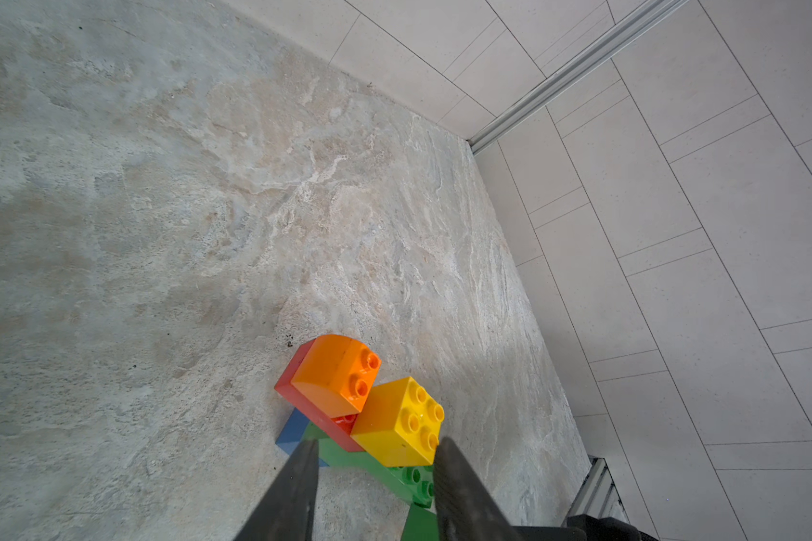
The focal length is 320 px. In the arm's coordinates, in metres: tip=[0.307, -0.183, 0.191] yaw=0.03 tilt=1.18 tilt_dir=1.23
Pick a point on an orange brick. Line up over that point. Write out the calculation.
Orange brick: pixel (337, 371)
Where the gripper would land: (195, 471)
Offset right in the picture ≈ 0.025 m
Offset up in the picture ≈ 0.039 m
Picture right, in the arm's axes = (cos(yaw), sin(yaw)) = (cos(0.03), sin(0.03)) = (1.000, 0.030)
Picture up, in the arm's axes = (-sin(yaw), cos(yaw)) = (-0.030, 1.000)
Move = offset right * picture right + offset up * picture up = 0.025 * (1.000, 0.030) + 0.039 * (-0.030, 1.000) = (0.024, 0.040) m
Target = tip + move = (0.307, -0.183) + (0.024, 0.040) = (0.331, -0.143) m
Distance to move = sqrt(0.024^2 + 0.040^2) = 0.047 m
Lined up before the move (within 0.02 m)? 0.047 >= 0.02, so no
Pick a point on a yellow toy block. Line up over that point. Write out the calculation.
Yellow toy block: pixel (398, 423)
Where the gripper would land: (195, 471)
Offset right in the picture ≈ 0.057 m
Offset up in the picture ≈ 0.017 m
Picture right, in the arm's axes = (cos(yaw), sin(yaw)) = (cos(0.03), sin(0.03)) = (1.000, 0.030)
Picture up, in the arm's axes = (-sin(yaw), cos(yaw)) = (-0.030, 1.000)
Move = offset right * picture right + offset up * picture up = 0.057 * (1.000, 0.030) + 0.017 * (-0.030, 1.000) = (0.056, 0.019) m
Target = tip + move = (0.307, -0.183) + (0.056, 0.019) = (0.363, -0.164) m
Distance to move = sqrt(0.056^2 + 0.019^2) = 0.059 m
Lined up before the move (within 0.02 m)? 0.059 >= 0.02, so no
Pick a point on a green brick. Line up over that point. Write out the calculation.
Green brick: pixel (407, 482)
Where the gripper would land: (195, 471)
Offset right in the picture ≈ 0.103 m
Offset up in the picture ≈ -0.006 m
Picture right, in the arm's axes = (cos(yaw), sin(yaw)) = (cos(0.03), sin(0.03)) = (1.000, 0.030)
Picture up, in the arm's axes = (-sin(yaw), cos(yaw)) = (-0.030, 1.000)
Move = offset right * picture right + offset up * picture up = 0.103 * (1.000, 0.030) + (-0.006) * (-0.030, 1.000) = (0.103, -0.003) m
Target = tip + move = (0.307, -0.183) + (0.103, -0.003) = (0.410, -0.186) m
Distance to move = sqrt(0.103^2 + (-0.003)^2) = 0.103 m
Lined up before the move (within 0.02 m)? 0.103 >= 0.02, so no
